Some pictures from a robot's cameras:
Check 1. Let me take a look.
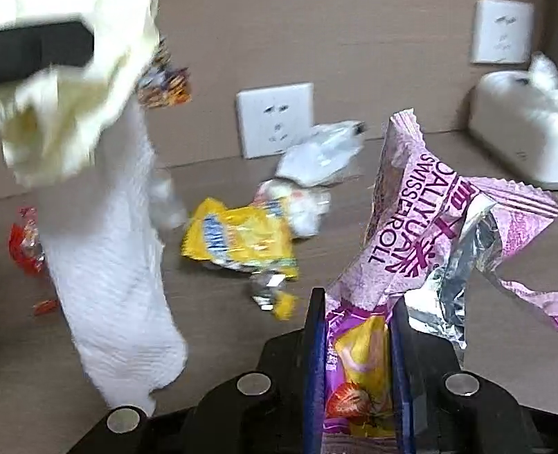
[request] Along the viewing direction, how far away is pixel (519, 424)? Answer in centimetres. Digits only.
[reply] 5.7
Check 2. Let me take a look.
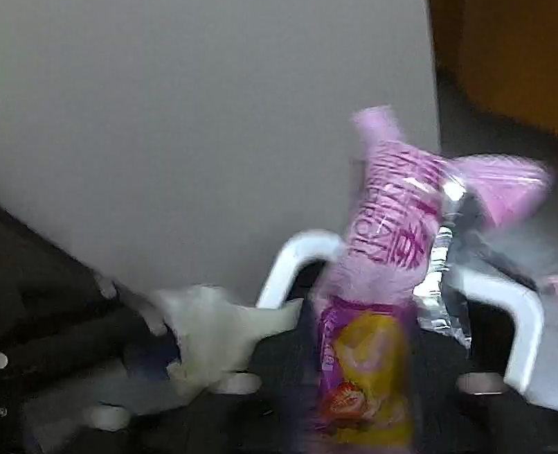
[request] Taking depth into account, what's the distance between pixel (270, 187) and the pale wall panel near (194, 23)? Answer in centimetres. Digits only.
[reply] 15.7
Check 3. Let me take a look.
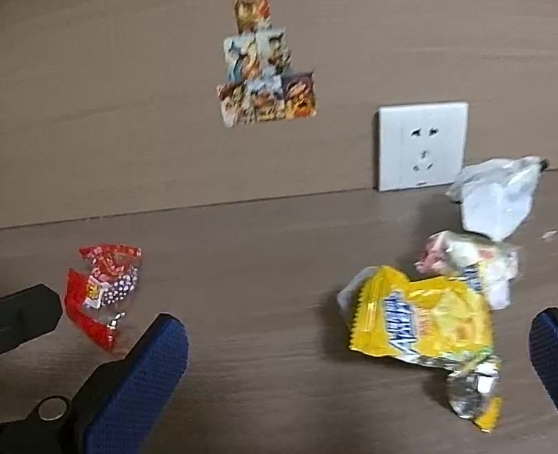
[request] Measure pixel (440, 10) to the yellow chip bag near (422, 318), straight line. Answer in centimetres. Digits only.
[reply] 25.9
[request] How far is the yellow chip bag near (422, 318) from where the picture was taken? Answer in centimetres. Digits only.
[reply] 21.5
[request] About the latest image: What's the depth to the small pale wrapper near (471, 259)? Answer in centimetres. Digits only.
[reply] 25.3
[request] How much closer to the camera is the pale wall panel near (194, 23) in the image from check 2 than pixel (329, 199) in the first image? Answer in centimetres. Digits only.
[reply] 21.9
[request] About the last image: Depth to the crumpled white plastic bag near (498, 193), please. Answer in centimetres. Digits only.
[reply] 27.5
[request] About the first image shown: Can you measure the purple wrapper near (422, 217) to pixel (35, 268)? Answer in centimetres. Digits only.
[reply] 38.9
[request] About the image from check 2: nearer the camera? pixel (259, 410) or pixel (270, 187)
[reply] pixel (259, 410)
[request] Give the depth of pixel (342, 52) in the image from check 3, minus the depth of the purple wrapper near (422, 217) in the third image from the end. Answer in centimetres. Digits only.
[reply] 23.8
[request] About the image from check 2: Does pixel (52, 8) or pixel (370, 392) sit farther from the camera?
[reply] pixel (52, 8)
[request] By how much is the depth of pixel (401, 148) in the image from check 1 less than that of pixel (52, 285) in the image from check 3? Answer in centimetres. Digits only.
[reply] 23.9
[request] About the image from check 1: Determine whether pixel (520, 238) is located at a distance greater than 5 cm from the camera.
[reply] yes
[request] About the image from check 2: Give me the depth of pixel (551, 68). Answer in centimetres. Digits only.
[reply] 36.4
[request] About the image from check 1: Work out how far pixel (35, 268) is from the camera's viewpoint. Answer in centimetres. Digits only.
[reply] 36.9
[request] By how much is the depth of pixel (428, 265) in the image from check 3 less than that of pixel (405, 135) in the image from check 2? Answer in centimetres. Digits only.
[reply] 12.5
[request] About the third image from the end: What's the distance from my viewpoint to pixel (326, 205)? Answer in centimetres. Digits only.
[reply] 38.7
